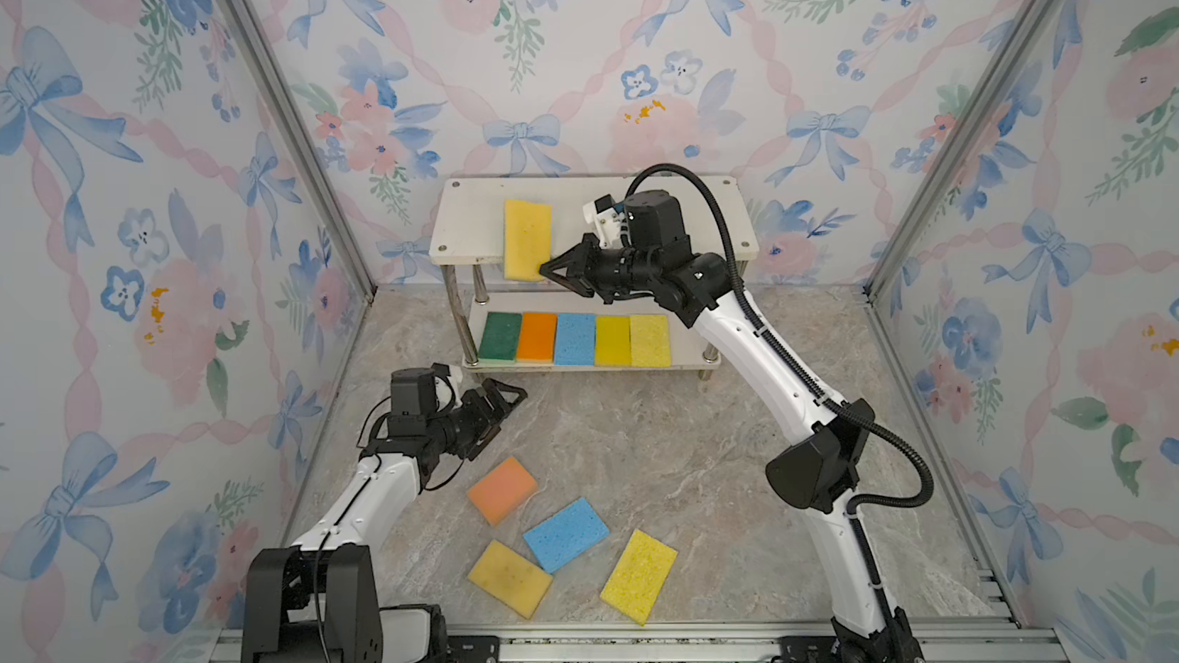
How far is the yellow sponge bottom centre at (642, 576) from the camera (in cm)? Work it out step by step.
Edge pixels: (623, 609), (660, 542)
Physical size ≈ 11.4 cm
Size in pixels = √((660 − 623)² + (609 − 542)²) = 77 px
Focal length ≈ 530 px
Distance = focal length × physical size / size in pixels = 530 × 11.4 / 77 = 78.5 cm
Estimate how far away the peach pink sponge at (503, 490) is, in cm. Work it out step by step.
Edge pixels: (481, 512), (525, 467)
Physical size ≈ 10.3 cm
Size in pixels = √((525 − 481)² + (512 − 467)²) = 63 px
Distance = focal length × physical size / size in pixels = 530 × 10.3 / 63 = 86.7 cm
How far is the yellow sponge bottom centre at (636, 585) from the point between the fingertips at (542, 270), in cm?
50.1
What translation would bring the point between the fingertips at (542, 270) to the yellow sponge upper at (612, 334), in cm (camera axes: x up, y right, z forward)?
-9.1, 11.4, 25.8
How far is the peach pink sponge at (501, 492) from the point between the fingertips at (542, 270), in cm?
39.4
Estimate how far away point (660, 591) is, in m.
0.817
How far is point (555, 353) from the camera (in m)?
1.014
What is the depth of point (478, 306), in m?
1.113
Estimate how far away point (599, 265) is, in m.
0.709
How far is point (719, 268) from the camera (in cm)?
62.3
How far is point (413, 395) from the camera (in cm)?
68.5
